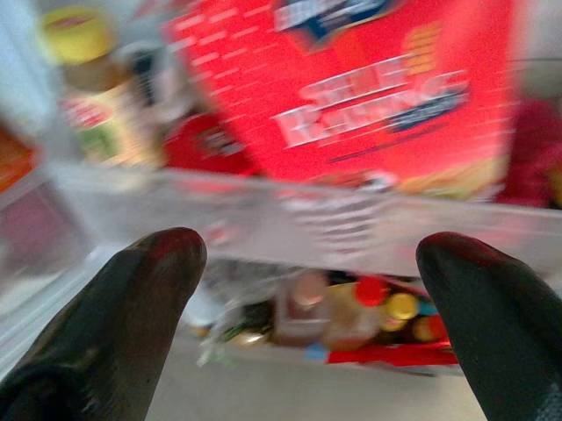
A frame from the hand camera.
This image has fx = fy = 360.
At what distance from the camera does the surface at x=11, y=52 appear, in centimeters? ~27.4 cm
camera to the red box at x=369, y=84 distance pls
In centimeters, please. ~15.4 cm
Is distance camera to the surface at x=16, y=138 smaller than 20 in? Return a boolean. true
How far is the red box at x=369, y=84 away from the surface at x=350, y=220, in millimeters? ~79 mm
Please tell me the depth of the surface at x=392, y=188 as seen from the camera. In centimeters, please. ~19.8 cm
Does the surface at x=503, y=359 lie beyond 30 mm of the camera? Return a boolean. true
